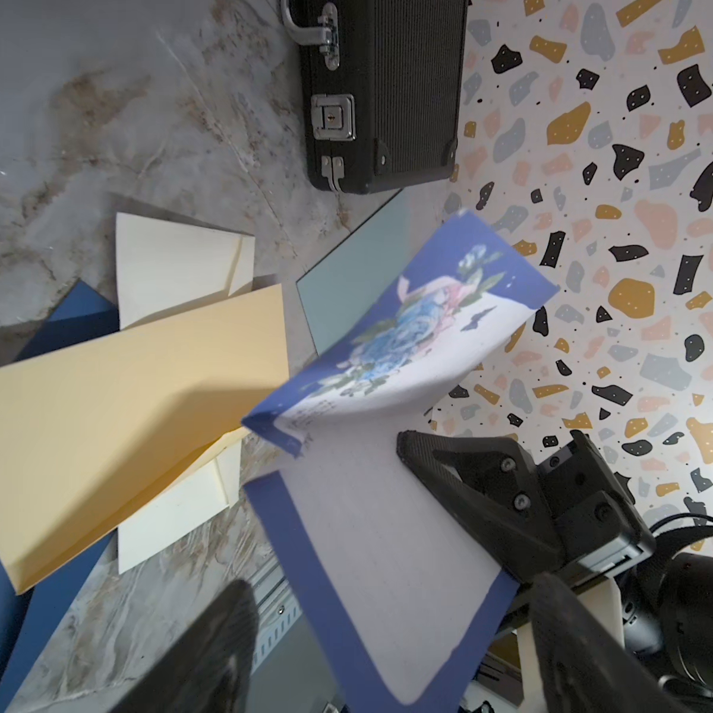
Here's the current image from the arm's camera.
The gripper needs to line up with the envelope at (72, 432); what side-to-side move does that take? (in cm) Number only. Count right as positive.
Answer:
-17.5
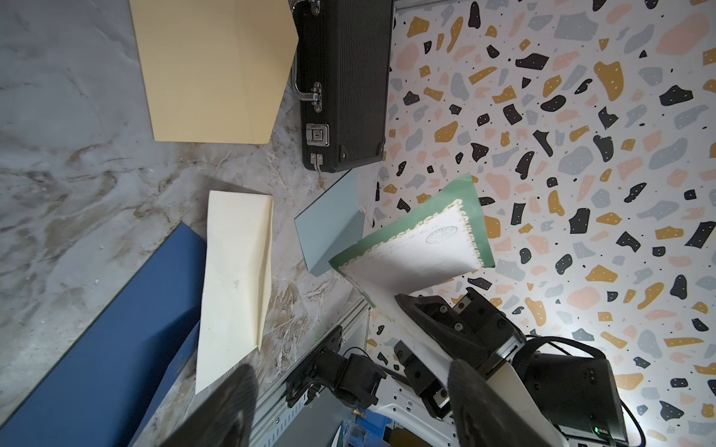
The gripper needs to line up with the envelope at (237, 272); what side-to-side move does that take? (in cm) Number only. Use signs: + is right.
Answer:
-14.4
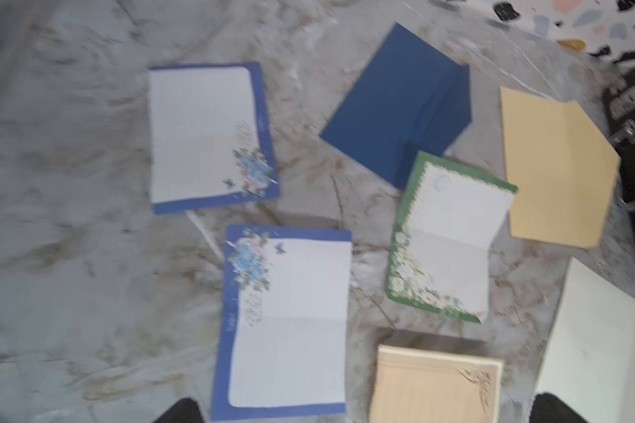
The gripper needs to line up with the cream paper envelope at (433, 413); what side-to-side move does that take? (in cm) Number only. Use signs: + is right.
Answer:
6.9
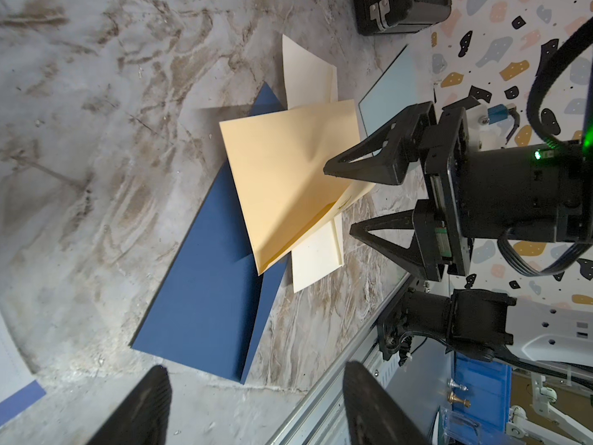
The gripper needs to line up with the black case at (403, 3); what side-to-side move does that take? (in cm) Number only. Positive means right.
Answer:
16.3
